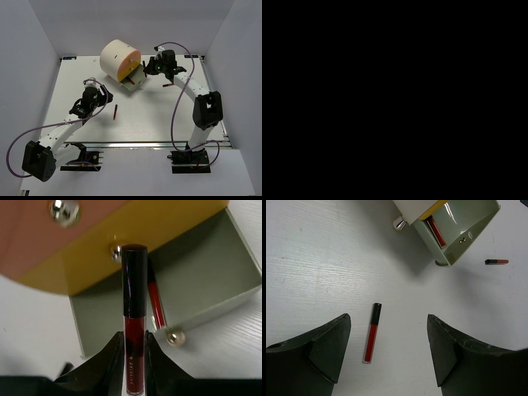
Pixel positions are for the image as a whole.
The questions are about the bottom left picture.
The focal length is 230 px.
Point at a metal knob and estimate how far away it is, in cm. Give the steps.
Location: (64, 210)
Opposite edges: (50, 212), (79, 212)
Apparent span = 79 - 50 = 29 px
True span ≈ 1.9 cm
Distance from the camera = focal length × true span / apparent span = 230 × 1.9 / 29 = 15.1 cm
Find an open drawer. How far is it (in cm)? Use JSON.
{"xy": [215, 268], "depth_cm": 27.3}
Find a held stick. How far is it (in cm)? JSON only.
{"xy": [134, 286], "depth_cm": 12.1}
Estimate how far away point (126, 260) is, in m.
0.117
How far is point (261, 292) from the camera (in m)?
0.286
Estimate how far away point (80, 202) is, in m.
0.160
